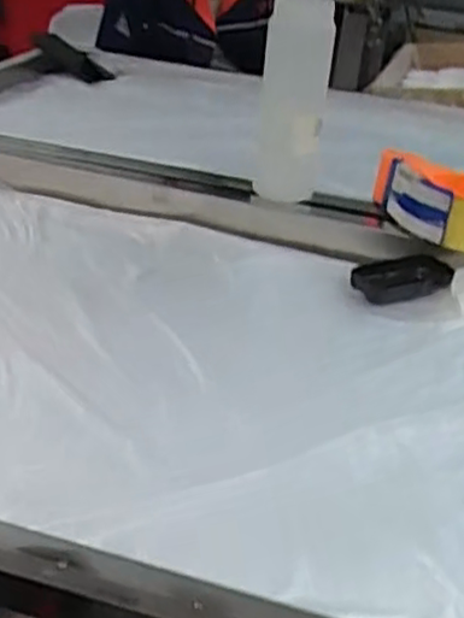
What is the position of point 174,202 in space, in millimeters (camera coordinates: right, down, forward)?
(-68, -125, 956)

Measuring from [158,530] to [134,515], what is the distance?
20 mm

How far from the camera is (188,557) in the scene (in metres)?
0.478

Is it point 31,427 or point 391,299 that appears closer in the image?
point 31,427

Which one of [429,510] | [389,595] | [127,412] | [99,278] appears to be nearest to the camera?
[389,595]

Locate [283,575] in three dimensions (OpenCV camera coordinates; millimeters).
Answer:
(31, 160, 473)

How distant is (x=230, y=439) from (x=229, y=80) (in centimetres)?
109.9

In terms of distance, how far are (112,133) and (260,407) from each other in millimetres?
845

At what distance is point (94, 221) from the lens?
0.932 metres

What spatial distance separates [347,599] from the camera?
0.460 meters

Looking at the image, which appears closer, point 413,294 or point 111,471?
point 111,471

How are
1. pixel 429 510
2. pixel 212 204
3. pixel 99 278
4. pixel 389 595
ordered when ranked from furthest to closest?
1. pixel 212 204
2. pixel 99 278
3. pixel 429 510
4. pixel 389 595

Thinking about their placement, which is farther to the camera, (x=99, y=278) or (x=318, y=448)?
(x=99, y=278)

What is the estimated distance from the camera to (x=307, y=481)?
54.9 centimetres

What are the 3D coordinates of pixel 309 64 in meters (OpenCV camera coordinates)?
(0.084, -0.266, 0.887)

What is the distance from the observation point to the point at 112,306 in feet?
2.492

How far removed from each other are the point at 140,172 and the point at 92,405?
0.431m

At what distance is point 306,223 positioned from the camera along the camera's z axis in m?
0.939

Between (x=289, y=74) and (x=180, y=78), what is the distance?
697mm

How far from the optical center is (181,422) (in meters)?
0.600

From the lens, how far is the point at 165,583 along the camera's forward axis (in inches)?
16.40

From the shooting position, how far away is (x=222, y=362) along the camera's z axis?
0.684 metres

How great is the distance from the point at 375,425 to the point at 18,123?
911 mm
